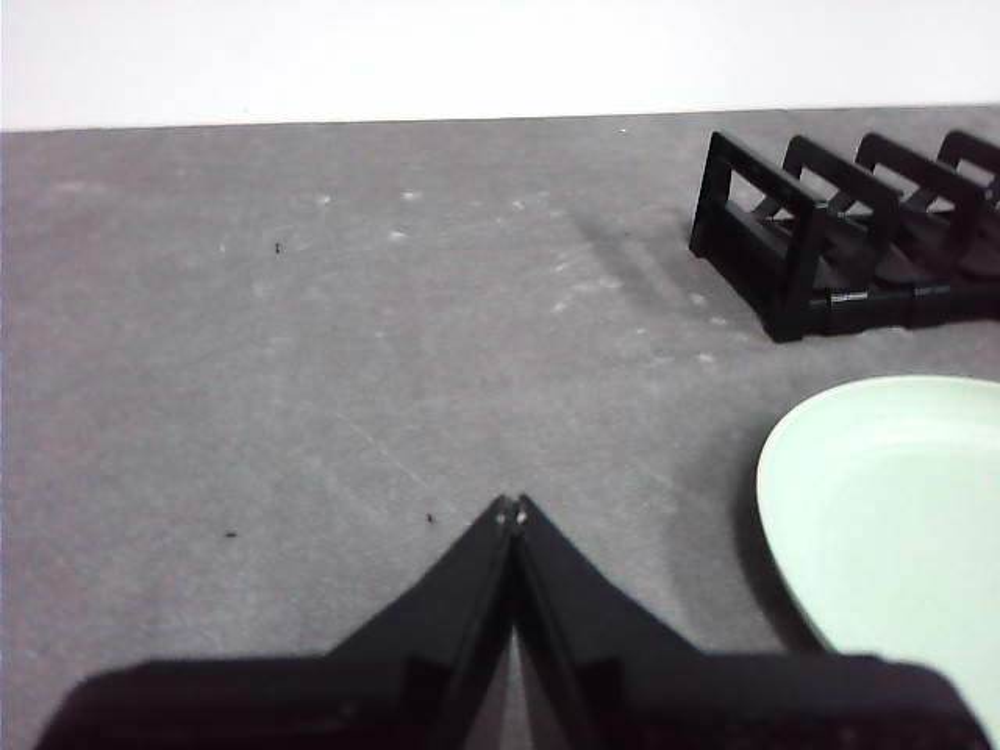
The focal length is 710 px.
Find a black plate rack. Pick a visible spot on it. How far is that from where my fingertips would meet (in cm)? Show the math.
Where the fingertips would meet: at (511, 519), depth ~ 13.3 cm
Black plate rack: at (863, 258), depth ~ 37.6 cm
Ahead = object depth - fingertip depth = 37.6 - 13.3 = 24.3 cm
Right of the fingertips ~ 18.6 cm
Down from the fingertips ~ -8.9 cm
Distance = sqrt(ahead**2 + right**2 + down**2) = sqrt(24.3**2 + 18.6**2 + (-8.9)**2) = 31.9 cm
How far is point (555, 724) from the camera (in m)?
0.087
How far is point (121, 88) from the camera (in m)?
0.631
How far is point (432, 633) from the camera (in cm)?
8.3
